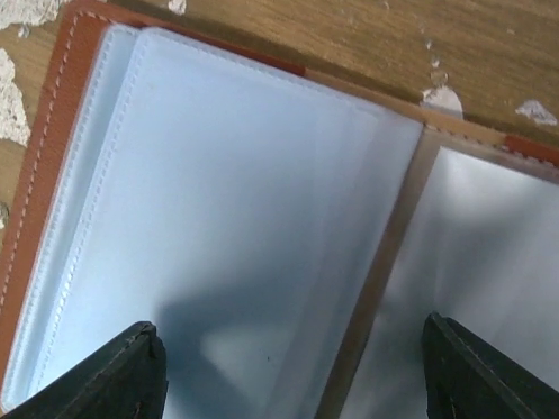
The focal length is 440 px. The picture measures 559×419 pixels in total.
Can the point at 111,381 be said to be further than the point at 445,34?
No

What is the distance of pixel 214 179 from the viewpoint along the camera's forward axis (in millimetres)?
95

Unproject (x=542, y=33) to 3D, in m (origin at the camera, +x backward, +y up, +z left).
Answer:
(-0.091, 0.038, -0.057)

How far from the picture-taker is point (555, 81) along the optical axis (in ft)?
0.30

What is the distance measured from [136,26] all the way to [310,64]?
0.04 metres

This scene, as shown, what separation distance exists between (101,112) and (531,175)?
0.10 meters

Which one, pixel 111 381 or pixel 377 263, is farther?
pixel 377 263

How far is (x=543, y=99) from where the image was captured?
0.09 metres

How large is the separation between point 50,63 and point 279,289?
0.261ft

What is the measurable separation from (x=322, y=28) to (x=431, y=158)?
0.127ft

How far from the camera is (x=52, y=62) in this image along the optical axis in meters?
0.11

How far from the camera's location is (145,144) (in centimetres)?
9.8

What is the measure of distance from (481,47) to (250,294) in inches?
2.93

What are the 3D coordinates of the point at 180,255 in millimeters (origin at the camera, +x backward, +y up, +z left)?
(-98, -10, 22)

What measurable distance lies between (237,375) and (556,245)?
7.4 centimetres

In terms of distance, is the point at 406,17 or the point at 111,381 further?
the point at 406,17

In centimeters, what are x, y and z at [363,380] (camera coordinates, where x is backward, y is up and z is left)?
(-10.1, -3.9, -1.9)

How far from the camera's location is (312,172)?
0.09 m

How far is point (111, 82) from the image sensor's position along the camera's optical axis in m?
0.10

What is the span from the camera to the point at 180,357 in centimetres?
10.1

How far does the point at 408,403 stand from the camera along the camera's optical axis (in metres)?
0.10
